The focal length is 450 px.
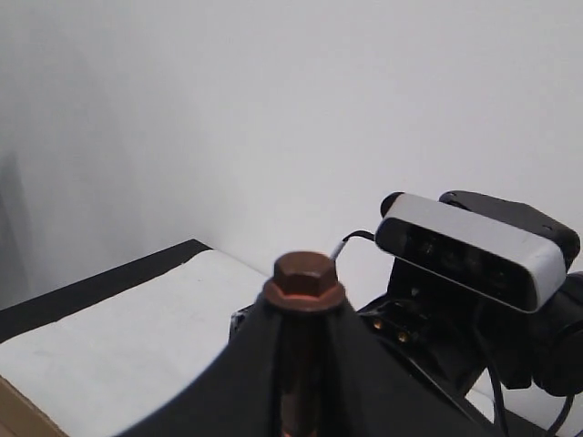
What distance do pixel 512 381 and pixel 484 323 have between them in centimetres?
5.6

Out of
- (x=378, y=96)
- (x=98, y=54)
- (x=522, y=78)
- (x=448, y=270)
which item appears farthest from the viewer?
(x=98, y=54)

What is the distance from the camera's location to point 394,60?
0.676 meters

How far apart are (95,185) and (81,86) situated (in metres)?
0.227

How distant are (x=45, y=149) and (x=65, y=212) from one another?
0.161m

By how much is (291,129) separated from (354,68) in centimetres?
15.5

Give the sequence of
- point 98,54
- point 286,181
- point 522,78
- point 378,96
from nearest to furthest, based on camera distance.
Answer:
point 522,78, point 378,96, point 286,181, point 98,54

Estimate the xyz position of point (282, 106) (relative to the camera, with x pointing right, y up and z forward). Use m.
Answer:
(-0.017, 0.162, 0.790)

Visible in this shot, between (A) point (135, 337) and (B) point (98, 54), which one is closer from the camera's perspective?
(A) point (135, 337)

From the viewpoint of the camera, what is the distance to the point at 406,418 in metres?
0.065

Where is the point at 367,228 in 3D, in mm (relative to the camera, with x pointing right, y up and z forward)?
(129, -51, 771)

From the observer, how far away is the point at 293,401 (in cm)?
10.6

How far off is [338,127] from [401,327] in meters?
0.584

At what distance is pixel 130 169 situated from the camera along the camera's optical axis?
100.9 cm

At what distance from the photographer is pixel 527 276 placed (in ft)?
0.580

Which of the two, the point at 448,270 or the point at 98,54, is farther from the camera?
the point at 98,54

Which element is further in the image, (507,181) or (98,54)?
(98,54)

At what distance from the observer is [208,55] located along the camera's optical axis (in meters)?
0.836

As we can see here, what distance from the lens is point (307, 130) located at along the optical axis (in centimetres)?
77.9

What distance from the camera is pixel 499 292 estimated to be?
187 millimetres

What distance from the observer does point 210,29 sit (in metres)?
0.819

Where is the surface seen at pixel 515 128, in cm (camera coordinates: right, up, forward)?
(30.5, 9.6, 62.1)

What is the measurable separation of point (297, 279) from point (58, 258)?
1249mm
